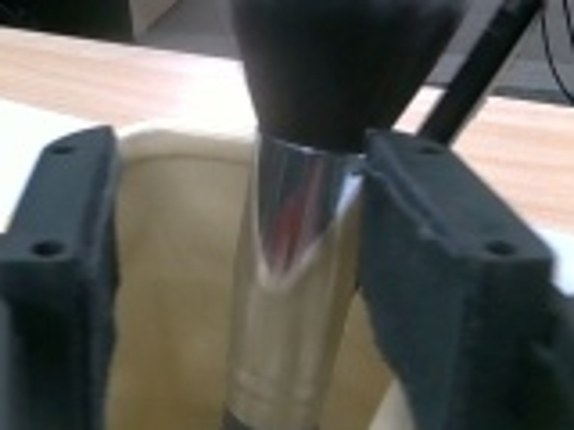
Camera-to-spot at pixel (52, 335) range? Use a full sentence. Answer: The estimated depth of the spot at pixel (52, 335) from the camera is 7.4 cm.
Can you tell how much farther the camera is from the spot at pixel (224, 292) than from the spot at pixel (547, 274)? Use a full sentence. Answer: The spot at pixel (224, 292) is farther from the camera than the spot at pixel (547, 274) by 10.2 cm.
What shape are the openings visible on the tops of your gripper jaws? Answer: Small and round
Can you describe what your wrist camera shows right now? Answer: A brush with dark bristles and a shiny metal collar stands upright between my two dark gripper jaws. Behind and around it is a cream-coloured container, on a surface with a light wood-look finish. Another dark, slim object slants up on the right.
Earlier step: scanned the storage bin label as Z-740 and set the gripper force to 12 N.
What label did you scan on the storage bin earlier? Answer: Z-740
What is the depth value of the makeup brush @ (310, 180)? Use a full sentence. Answer: The image puts the makeup brush @ (310, 180) at a depth of 10.8 cm.
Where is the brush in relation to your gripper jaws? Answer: The brush is between my two gripper jaws.
